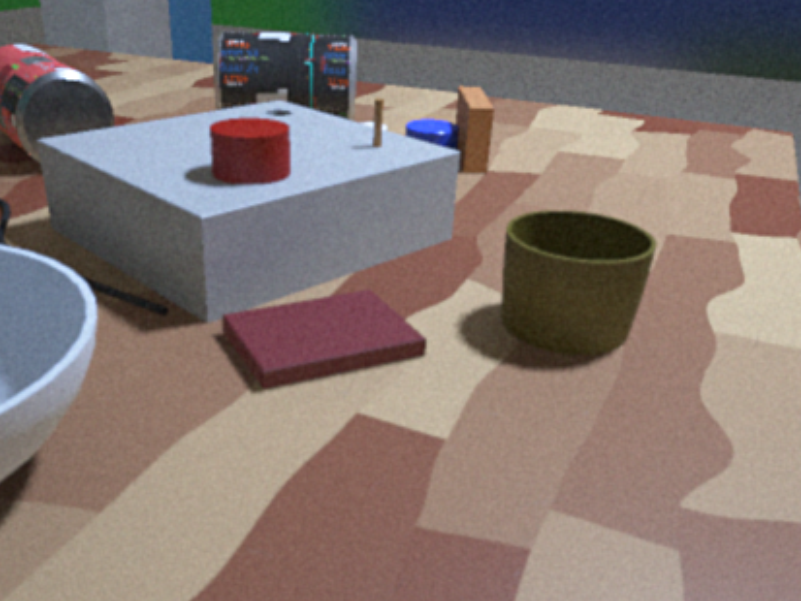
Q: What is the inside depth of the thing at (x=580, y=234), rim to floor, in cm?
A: Approx. 4 centimeters.
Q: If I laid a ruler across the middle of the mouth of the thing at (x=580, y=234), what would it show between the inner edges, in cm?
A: Approx. 6 centimeters.
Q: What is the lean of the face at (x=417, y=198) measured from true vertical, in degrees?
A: Approx. 0 degrees.
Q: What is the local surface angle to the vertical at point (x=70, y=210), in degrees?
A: Approx. 0 degrees.
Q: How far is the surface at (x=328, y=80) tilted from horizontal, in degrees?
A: Approx. 75 degrees.
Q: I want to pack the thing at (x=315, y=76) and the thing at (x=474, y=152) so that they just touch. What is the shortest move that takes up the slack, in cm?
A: Approx. 8 centimeters.
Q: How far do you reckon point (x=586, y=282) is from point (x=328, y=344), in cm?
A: Approx. 11 centimeters.
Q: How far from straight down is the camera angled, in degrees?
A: Approx. 65 degrees.
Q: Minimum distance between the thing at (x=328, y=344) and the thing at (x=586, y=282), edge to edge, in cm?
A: Approx. 5 centimeters.
